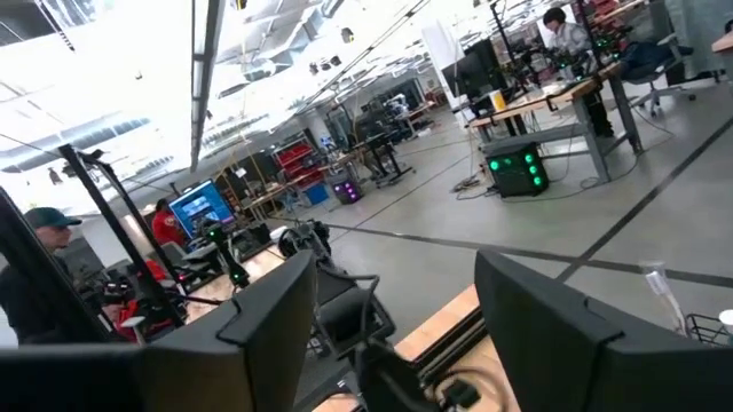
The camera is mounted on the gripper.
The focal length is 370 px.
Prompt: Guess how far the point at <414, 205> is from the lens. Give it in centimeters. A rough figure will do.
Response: 518 centimeters, roughly.

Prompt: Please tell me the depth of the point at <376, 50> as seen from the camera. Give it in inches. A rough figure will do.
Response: About 215 inches.

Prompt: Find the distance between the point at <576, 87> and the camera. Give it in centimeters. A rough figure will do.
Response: Close to 306 centimeters.

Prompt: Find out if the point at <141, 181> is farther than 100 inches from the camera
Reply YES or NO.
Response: YES

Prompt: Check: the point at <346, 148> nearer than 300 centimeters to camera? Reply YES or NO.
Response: NO

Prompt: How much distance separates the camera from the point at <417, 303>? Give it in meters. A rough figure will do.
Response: 2.81 meters.

